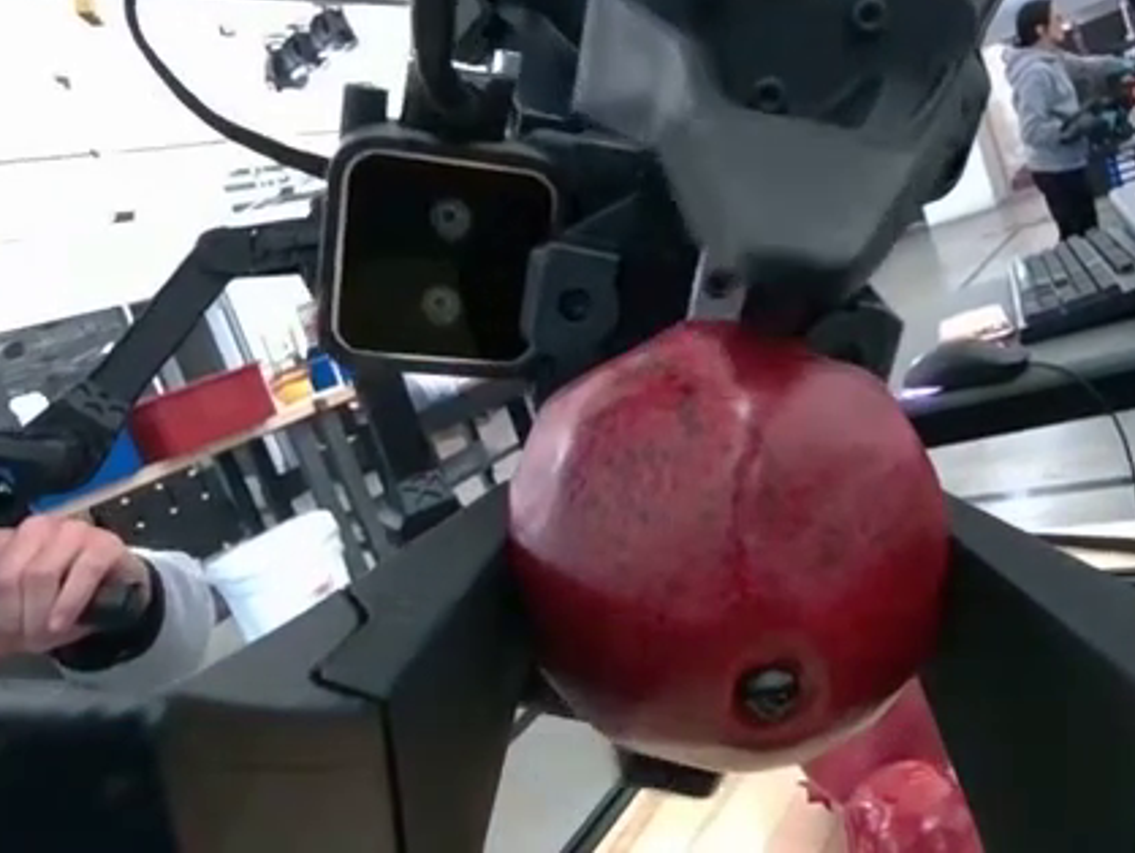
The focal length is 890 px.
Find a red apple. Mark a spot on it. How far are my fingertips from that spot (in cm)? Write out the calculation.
Where the fingertips would meet: pixel (720, 519), depth ≈ 10.9 cm
Red apple: pixel (731, 503), depth ≈ 8.1 cm
Forward = object depth − fingertip depth = 8.1 − 10.9 = -2.8 cm
Right of the fingertips ≈ -0.2 cm
Down from the fingertips ≈ -0.6 cm
Straight-line distance = √(forward² + right² + down²) = √((-2.8)² + (-0.2)² + (-0.6)²) = 2.9 cm
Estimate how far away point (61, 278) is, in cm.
418.1
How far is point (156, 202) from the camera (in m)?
4.449
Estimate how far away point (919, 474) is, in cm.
8.9
